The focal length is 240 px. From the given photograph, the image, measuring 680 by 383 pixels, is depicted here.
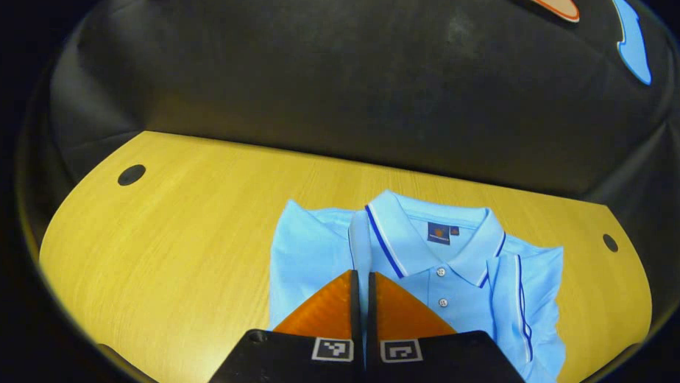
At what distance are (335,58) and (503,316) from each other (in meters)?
0.317

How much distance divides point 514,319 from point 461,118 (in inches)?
9.60

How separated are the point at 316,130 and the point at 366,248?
0.620 ft

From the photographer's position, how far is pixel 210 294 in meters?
0.151

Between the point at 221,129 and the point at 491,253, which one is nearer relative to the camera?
the point at 491,253

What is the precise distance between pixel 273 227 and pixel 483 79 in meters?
0.280

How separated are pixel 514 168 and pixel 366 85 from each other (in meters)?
0.244

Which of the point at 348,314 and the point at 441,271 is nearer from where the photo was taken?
the point at 348,314

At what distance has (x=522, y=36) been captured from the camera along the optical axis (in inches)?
5.46

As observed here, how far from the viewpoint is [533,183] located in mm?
280

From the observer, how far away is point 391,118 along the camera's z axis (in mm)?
254

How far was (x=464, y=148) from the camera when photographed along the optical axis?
26.3cm

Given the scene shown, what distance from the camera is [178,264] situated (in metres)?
0.167

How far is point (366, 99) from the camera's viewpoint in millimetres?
242

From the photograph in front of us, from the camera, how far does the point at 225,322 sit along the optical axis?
0.134 meters

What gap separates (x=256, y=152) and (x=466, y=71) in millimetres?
289

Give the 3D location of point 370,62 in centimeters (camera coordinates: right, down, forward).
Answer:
(2.8, -15.1, 20.9)

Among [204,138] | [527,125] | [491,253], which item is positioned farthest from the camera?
[204,138]

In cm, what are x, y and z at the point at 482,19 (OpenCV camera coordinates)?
(13.8, -19.9, 14.2)

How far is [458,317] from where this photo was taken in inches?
5.67

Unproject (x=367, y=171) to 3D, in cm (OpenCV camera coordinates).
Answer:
(3.5, -2.8, 29.8)

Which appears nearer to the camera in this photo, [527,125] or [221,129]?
[527,125]

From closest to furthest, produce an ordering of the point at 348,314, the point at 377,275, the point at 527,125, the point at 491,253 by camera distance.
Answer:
1. the point at 348,314
2. the point at 377,275
3. the point at 491,253
4. the point at 527,125
